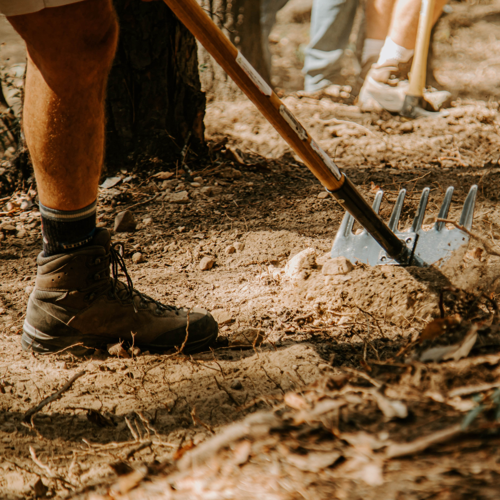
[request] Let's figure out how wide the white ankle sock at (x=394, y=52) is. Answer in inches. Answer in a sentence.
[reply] The white ankle sock at (x=394, y=52) is approximately 2.8in in width.
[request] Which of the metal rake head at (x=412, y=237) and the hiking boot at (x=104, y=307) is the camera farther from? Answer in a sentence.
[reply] Comparing the hiking boot at (x=104, y=307) and the metal rake head at (x=412, y=237), the more distant object is the metal rake head.
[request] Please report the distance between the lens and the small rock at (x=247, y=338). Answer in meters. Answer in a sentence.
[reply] In camera coordinates, the small rock at (x=247, y=338) has a depth of 1.030m.
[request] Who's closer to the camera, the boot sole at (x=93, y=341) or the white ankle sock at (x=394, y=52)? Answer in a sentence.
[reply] When the boot sole at (x=93, y=341) and the white ankle sock at (x=394, y=52) are compared by distance to the camera, the closer is the boot sole.
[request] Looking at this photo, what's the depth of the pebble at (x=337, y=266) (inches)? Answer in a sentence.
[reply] The range from the camera to the pebble at (x=337, y=266) is 44.1in.
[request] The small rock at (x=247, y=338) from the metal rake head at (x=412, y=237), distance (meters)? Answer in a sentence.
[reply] The metal rake head at (x=412, y=237) lies at a distance from the small rock at (x=247, y=338) of about 0.358m.
